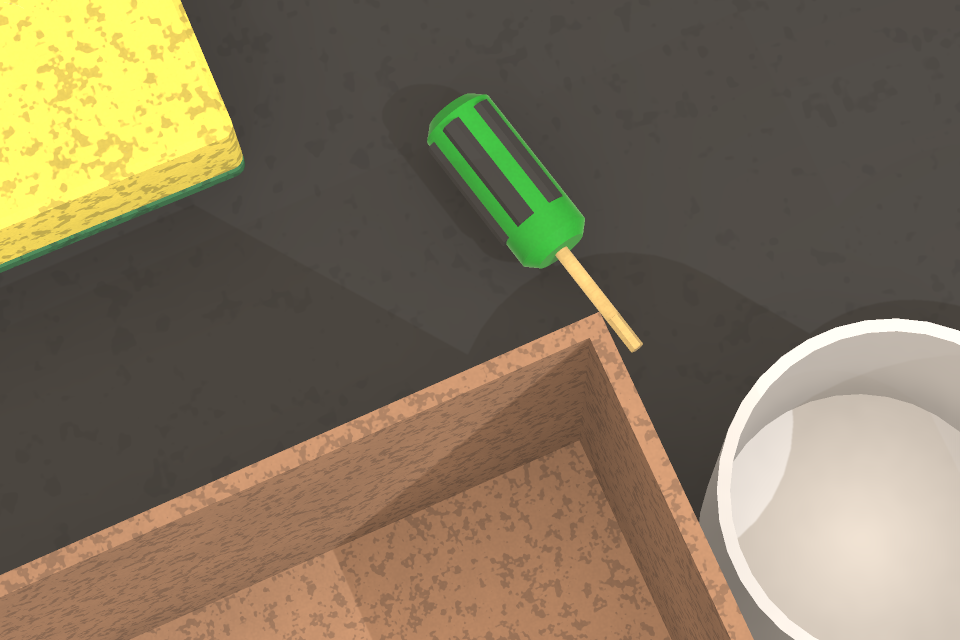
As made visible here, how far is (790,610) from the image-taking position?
2.350 ft

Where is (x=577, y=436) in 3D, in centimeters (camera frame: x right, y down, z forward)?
(2.5, 2.9, 72.2)

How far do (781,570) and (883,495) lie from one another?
0.106 feet

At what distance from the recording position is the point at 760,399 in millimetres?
658

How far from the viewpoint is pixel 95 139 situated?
0.71m

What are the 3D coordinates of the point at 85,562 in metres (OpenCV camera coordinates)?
(-0.084, 0.051, 0.607)

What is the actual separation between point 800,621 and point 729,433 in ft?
0.27

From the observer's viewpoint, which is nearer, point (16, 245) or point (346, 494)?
point (346, 494)

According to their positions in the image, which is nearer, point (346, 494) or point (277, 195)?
point (346, 494)

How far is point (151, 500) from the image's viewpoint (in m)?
0.73

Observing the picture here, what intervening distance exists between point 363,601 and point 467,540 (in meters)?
0.03

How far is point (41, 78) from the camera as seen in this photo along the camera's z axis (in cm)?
71.7

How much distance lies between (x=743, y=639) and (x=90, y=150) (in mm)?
219

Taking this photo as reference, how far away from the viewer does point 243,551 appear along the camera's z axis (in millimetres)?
673

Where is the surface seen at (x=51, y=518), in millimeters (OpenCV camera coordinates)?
(-109, 50, 729)

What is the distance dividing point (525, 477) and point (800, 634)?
0.11m

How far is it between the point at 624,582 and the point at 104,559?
6.25 inches

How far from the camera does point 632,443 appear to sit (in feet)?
2.04

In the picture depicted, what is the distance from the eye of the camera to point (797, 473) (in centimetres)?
72.4

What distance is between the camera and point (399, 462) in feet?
2.14
